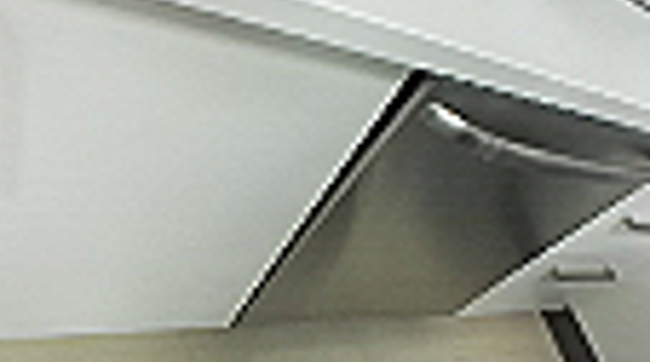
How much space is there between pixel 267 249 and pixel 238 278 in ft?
0.33

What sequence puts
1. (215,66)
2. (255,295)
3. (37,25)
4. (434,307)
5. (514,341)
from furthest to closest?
(514,341), (434,307), (255,295), (215,66), (37,25)

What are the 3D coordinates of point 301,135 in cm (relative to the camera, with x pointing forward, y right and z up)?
(66.5, -2.8, 5.8)

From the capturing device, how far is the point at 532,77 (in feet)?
2.00

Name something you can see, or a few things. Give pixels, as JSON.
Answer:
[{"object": "white counter", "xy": [434, 8]}, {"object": "white cabinet door", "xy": [129, 175]}]

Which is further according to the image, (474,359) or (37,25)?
(474,359)

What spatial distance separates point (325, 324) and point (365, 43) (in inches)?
37.47

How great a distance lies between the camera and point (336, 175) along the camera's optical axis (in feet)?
2.48

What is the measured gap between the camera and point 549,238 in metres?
1.08

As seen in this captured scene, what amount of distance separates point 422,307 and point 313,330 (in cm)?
28.1

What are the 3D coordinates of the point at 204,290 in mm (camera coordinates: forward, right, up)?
(966, -218, -200)

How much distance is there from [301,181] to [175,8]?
12.57 inches

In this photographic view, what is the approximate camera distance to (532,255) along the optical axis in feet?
3.77

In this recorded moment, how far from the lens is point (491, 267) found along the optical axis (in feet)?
3.81

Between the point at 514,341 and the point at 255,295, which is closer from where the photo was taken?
the point at 255,295

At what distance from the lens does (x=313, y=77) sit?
0.59 meters

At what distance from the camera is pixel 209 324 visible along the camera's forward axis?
1.09 m

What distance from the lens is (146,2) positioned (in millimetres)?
483
